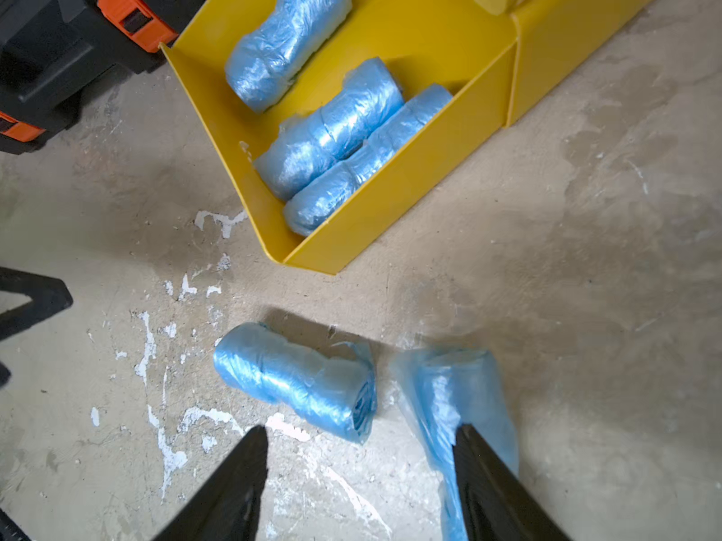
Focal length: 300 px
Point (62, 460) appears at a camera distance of 11.4 inches.
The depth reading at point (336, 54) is 9.0 inches.
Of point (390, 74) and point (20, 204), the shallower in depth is point (390, 74).
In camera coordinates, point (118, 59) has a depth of 11.7 inches.
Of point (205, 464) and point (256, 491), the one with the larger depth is point (205, 464).
